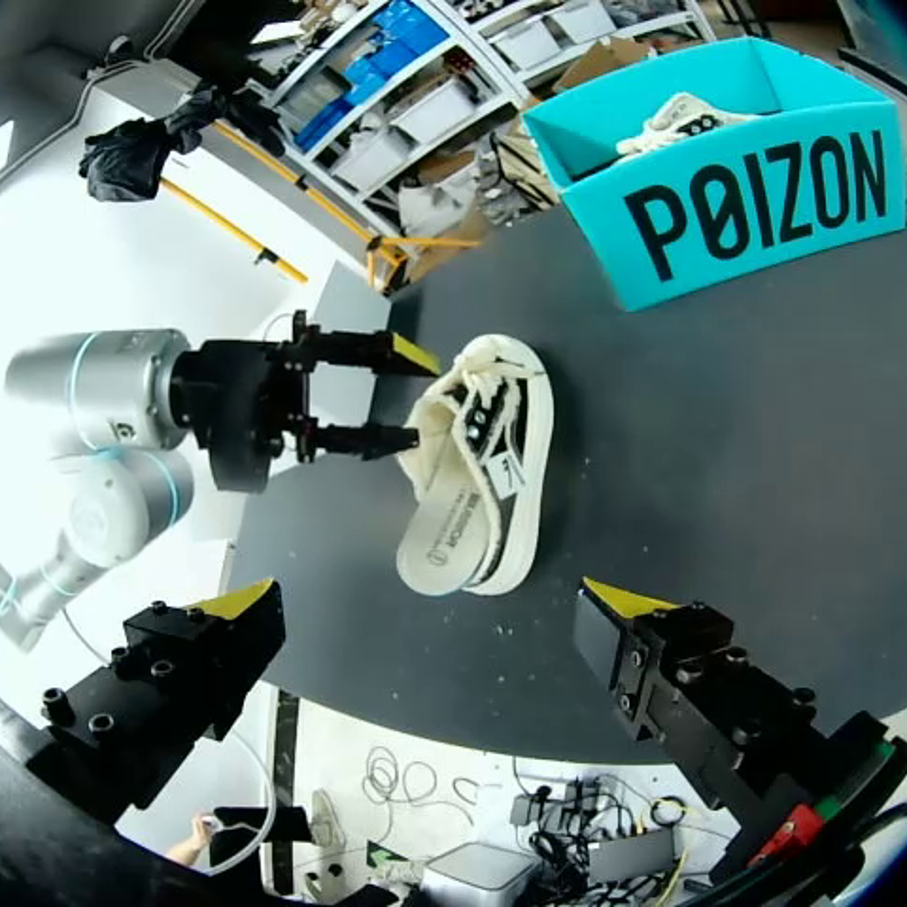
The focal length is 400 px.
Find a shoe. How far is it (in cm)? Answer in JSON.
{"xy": [479, 471], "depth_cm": 30.0}
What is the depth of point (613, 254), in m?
0.297
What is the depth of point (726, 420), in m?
0.250
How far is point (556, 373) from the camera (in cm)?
39.1
